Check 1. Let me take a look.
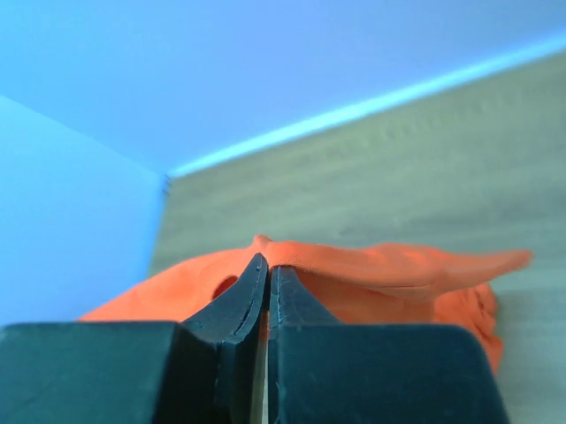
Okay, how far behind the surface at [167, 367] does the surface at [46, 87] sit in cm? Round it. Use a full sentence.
Relative to the camera, the surface at [46, 87] is deeper than the surface at [167, 367] by 71 centimeters.
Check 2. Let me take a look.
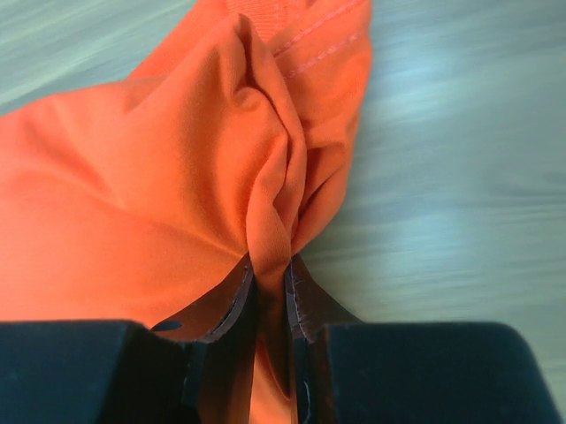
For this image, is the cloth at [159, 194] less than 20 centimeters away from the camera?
yep
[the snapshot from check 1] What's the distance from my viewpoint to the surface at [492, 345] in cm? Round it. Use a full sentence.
The surface at [492, 345] lies at roughly 41 centimeters from the camera.
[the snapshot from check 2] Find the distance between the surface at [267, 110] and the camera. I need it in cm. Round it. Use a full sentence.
The surface at [267, 110] lies at roughly 12 centimeters from the camera.
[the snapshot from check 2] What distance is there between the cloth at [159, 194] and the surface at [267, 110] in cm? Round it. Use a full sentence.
The actual distance between the cloth at [159, 194] and the surface at [267, 110] is close to 5 centimeters.
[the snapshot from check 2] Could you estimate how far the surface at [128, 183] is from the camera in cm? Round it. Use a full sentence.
From the lens, the surface at [128, 183] is about 13 centimeters away.
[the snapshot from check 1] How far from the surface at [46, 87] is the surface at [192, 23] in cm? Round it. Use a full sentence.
The distance from the surface at [192, 23] to the surface at [46, 87] is 41 centimeters.
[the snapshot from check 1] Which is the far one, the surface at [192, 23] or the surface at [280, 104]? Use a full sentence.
Comparing how far the surface at [192, 23] and the surface at [280, 104] are from the camera, the farther is the surface at [280, 104].
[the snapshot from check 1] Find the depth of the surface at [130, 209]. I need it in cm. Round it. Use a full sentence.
The surface at [130, 209] has a depth from the camera of 94 centimeters.
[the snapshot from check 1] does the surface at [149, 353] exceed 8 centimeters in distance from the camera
nope
